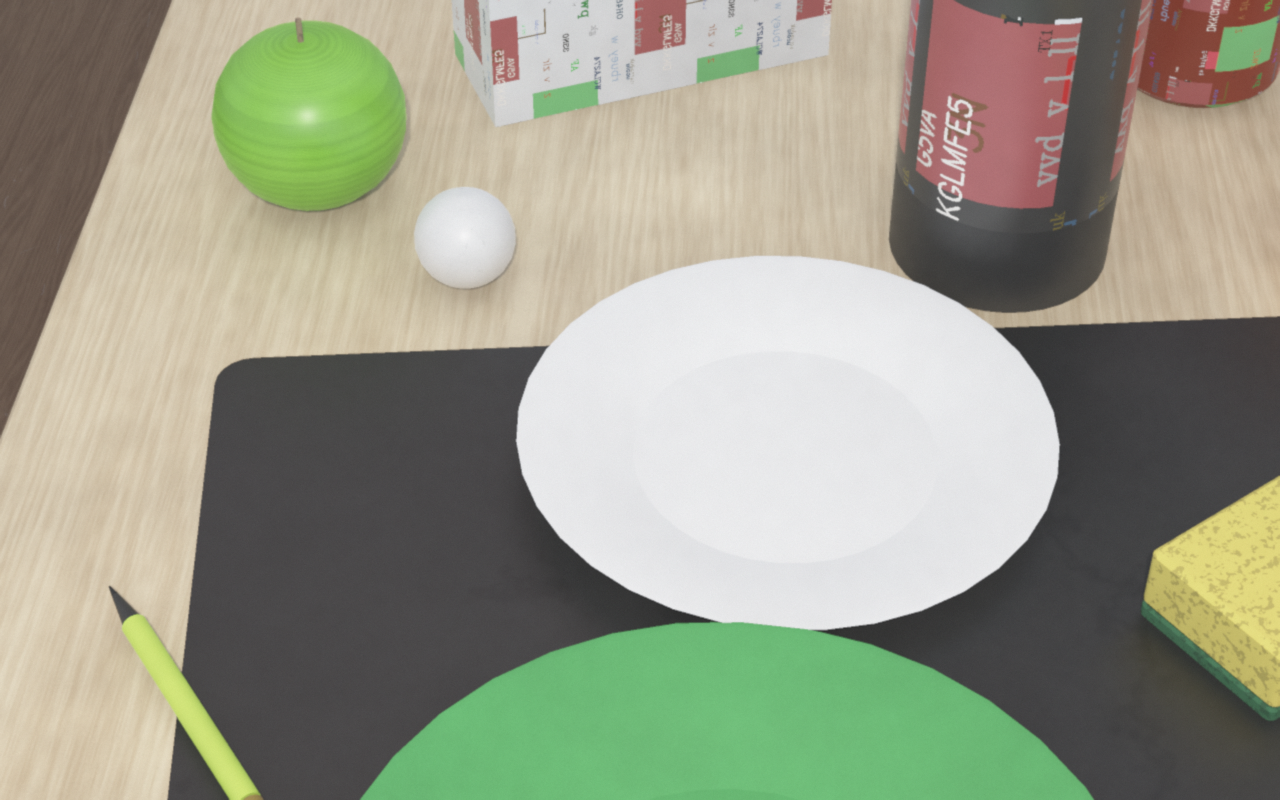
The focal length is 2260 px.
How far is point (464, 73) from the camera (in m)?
1.006
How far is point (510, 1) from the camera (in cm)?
93.5
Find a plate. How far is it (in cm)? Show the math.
Location: (787, 442)
Endpoints: (518, 417), (1057, 465)
Size in the image = √((1057 - 518)² + (465 - 417)²) = 541 px
Physical size ≈ 19.3 cm
Depth = focal length × physical size / size in the image = 2260 × 19.3 / 541 = 80.6 cm
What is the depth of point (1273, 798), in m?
0.711
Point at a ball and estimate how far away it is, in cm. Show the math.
Location: (464, 237)
Endpoints: (429, 202), (500, 273)
Size in the image = √((500 - 429)² + (273 - 202)²) = 100 px
Physical size ≈ 3.9 cm
Depth = focal length × physical size / size in the image = 2260 × 3.9 / 100 = 88.1 cm
